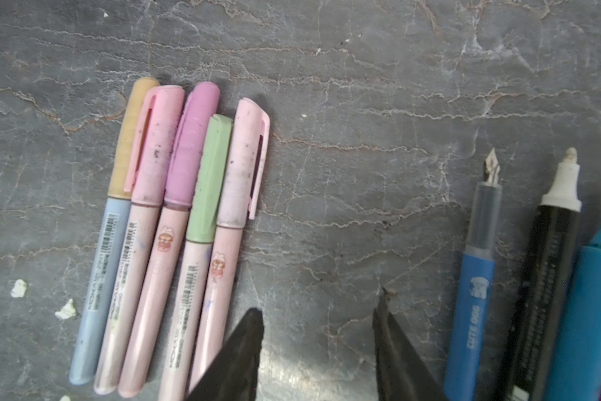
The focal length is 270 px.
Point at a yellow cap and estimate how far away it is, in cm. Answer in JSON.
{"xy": [146, 82], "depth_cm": 13.8}
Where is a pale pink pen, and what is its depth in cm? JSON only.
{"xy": [202, 102], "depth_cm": 13.6}
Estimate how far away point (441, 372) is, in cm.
11.9
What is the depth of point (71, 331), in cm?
13.6
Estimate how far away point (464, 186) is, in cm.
12.9
